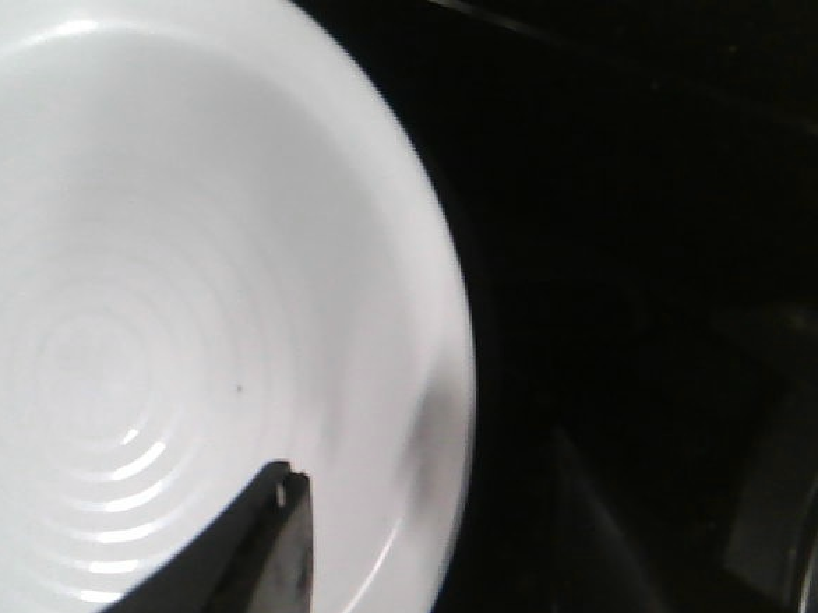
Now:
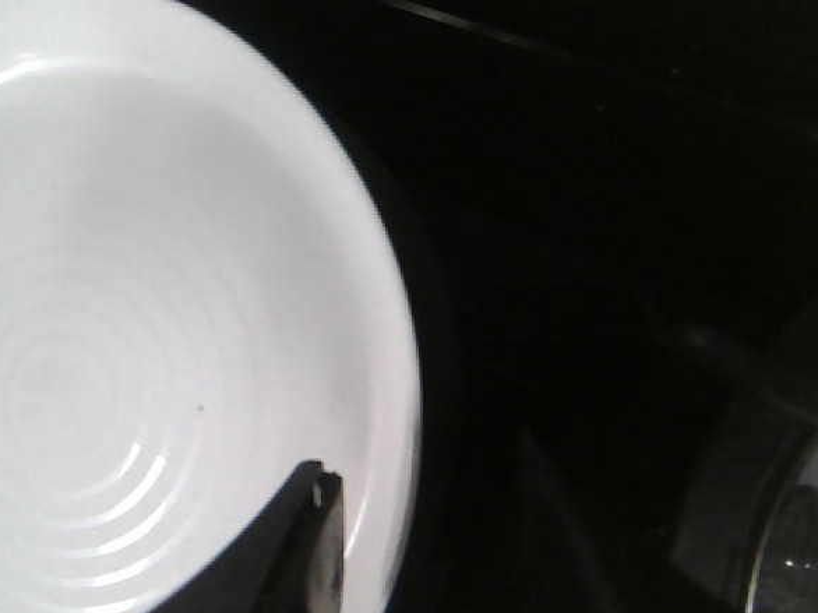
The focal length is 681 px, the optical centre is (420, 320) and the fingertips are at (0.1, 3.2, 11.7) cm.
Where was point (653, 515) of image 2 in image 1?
[703, 504]
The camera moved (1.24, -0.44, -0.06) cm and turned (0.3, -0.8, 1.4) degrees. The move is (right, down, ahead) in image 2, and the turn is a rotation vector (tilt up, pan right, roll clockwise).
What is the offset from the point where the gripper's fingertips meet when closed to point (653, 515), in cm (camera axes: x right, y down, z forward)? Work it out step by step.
Same point in image 1: (703, 504)
Lens distortion: small
Corrected for the turn = (703, 504) rotated by (-0.3, 0.8, -1.4) degrees = (719, 502)
Disparity in x = 719 - 653 = 66 px
Pixels from centre = 719 - 420 = 299 px
Depth = (focal length * move right - pixels from centre * move ahead) / disparity = (681 * 1.24 - 299 * (-0.06)) / 66 = (844.44 - (-17.94)) / 66 = 862.38 / 66 = 13.1 cm
Right of the camera = (x - centre x) * depth / focal length = (653 - 420) * 13.1 / 681 = 4.5 cm
Down from the camera = (y - centre y) * depth / focal length = (515 - 320) * 13.1 / 681 = 3.8 cm
From the fingertips = (right, down, depth) - fingertips = (4.5, 3.8, 13.1) - (0.1, 3.2, 11.7) = (4.4, 0.6, 1.4) cm
Would closing now pinch that exact spot? maybe
